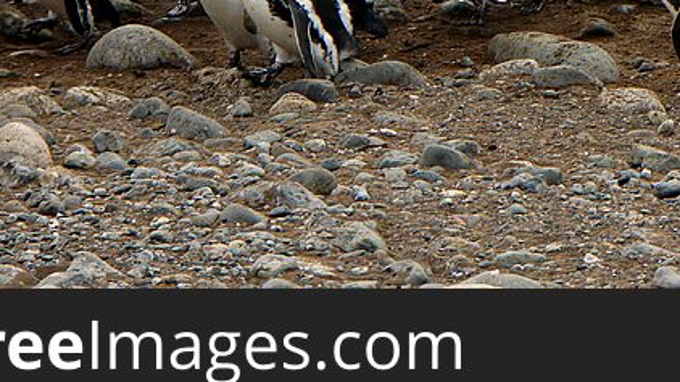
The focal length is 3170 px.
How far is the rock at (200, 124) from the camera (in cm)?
1123.4
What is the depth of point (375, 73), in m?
12.51
